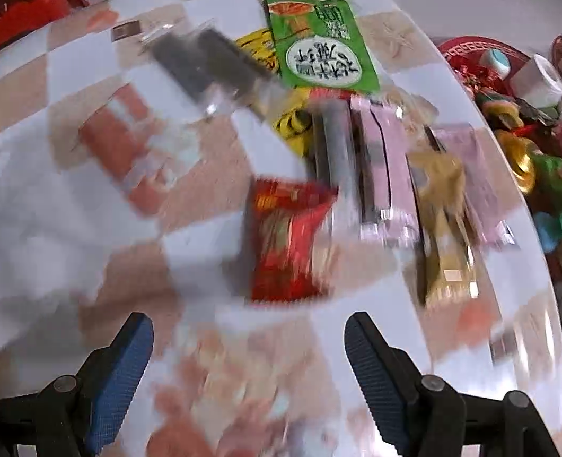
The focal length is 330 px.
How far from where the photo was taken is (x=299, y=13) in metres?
0.222

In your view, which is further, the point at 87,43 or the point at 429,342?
the point at 87,43

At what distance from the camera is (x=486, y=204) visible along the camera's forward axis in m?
0.183

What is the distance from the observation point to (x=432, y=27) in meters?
0.982

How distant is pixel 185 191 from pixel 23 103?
0.167 meters

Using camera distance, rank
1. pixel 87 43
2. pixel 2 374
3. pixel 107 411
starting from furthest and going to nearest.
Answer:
pixel 87 43
pixel 2 374
pixel 107 411

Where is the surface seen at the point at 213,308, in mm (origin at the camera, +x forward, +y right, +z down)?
(164, -35, 42)

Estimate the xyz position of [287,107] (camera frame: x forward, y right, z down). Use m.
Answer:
(0.195, 0.005, -0.075)

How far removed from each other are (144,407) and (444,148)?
0.787 feet

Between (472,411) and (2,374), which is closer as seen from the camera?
(472,411)

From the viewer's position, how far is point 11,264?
0.155 m

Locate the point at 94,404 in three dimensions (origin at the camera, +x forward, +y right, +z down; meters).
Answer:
(0.061, -0.044, 0.043)

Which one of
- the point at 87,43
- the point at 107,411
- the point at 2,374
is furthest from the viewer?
the point at 87,43

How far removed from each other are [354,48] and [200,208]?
6.52 inches

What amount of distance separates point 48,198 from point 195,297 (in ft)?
0.384

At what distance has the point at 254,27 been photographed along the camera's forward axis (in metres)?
0.216

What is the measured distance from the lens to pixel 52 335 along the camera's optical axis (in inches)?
5.81

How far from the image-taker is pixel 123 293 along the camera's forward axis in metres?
0.160

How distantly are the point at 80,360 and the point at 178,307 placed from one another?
0.067m

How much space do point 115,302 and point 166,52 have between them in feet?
0.570

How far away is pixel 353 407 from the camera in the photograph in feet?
0.514

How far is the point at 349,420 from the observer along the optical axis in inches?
6.08

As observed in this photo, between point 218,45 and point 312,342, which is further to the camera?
point 218,45
